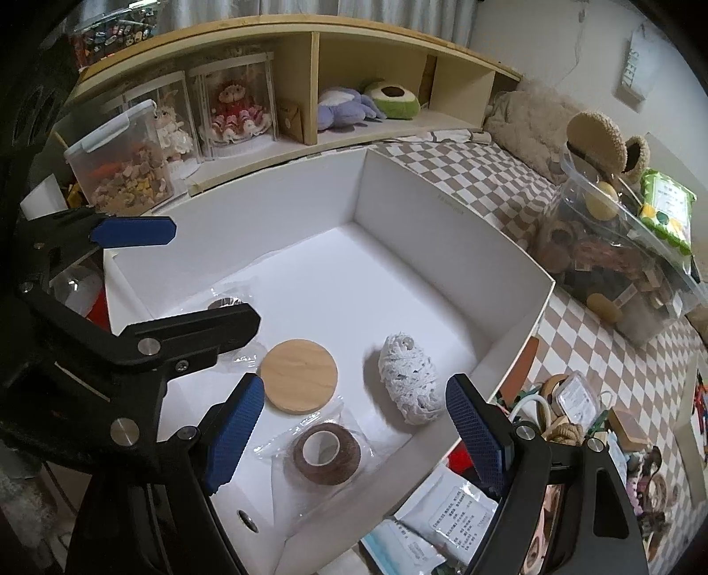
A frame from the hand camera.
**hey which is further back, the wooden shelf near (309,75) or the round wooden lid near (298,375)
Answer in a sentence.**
Between the round wooden lid near (298,375) and the wooden shelf near (309,75), the one that lies farther from the camera is the wooden shelf.

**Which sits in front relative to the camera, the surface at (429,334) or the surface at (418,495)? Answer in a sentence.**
Depth-wise, of the surface at (429,334) and the surface at (418,495), the nearer is the surface at (418,495).

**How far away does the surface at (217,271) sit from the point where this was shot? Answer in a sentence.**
The depth of the surface at (217,271) is 10.8 in.

